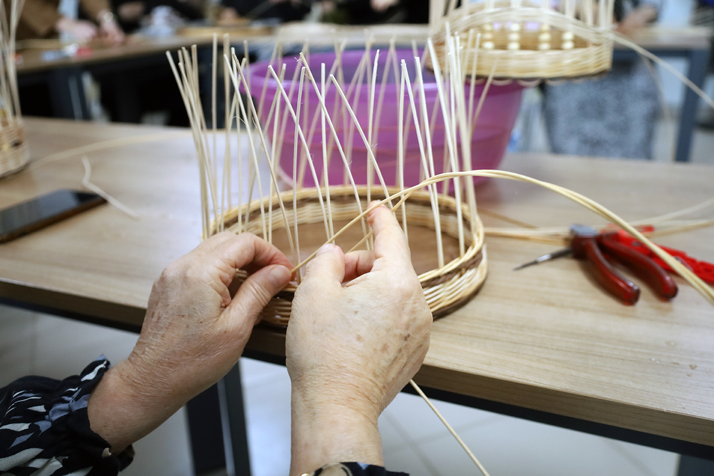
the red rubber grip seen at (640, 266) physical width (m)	0.018
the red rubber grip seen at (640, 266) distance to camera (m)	0.613
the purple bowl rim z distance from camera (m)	0.726
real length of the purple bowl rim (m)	0.304
